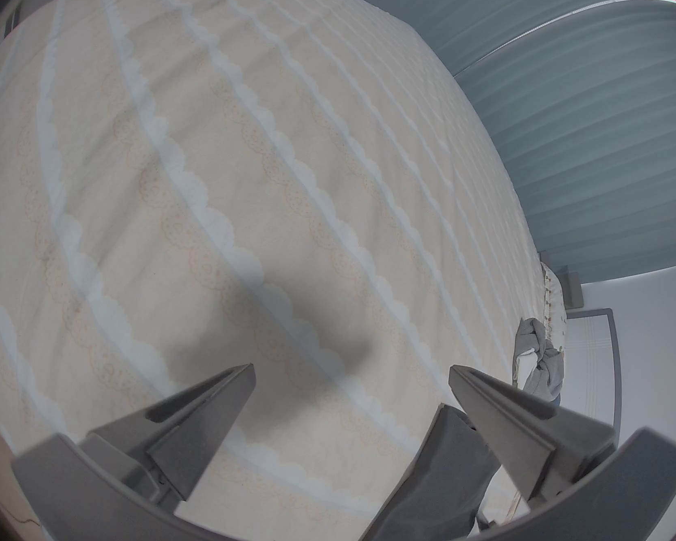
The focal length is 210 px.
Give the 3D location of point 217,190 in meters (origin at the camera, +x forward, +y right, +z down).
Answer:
(0.117, -0.075, -0.049)

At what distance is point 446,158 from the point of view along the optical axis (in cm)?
31.5

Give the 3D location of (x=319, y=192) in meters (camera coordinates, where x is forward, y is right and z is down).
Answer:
(0.158, -0.015, -0.060)

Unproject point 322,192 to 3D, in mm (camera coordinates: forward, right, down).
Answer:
(160, -13, -61)

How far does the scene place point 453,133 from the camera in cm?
38.3

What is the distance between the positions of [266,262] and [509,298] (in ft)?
1.700

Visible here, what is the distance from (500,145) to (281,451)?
1571 millimetres

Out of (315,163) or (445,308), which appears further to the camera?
(445,308)

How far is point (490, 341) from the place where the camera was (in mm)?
300

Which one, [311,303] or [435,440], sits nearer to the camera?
[311,303]

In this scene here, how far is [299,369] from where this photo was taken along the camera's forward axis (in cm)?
12.8

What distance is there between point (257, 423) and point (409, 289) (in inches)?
6.54

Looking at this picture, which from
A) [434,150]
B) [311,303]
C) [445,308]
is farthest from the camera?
[434,150]

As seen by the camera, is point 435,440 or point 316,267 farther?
point 435,440

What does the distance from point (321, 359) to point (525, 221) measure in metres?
1.186

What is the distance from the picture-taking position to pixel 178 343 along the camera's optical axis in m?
0.093

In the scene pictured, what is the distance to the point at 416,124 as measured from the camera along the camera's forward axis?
0.916 feet

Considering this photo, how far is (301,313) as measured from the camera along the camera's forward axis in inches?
5.34

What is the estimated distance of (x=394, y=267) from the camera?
7.51 inches

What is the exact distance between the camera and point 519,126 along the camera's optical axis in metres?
0.799

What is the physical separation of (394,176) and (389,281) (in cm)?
11.8

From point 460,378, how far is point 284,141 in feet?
0.622

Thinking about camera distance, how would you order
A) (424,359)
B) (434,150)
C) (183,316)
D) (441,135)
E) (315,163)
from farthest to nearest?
(441,135) > (434,150) > (424,359) > (315,163) > (183,316)
